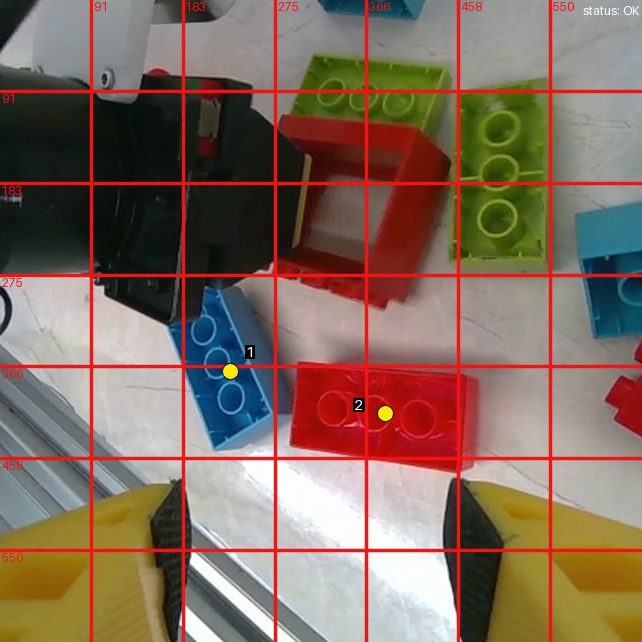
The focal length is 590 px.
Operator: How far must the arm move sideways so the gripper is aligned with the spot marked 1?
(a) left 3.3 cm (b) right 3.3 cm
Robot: a
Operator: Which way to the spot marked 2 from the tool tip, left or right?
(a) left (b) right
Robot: b
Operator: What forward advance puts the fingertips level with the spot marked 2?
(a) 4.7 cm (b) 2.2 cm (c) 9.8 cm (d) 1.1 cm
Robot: c
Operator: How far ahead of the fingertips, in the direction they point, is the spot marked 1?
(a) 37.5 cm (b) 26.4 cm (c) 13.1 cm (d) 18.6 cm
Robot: c
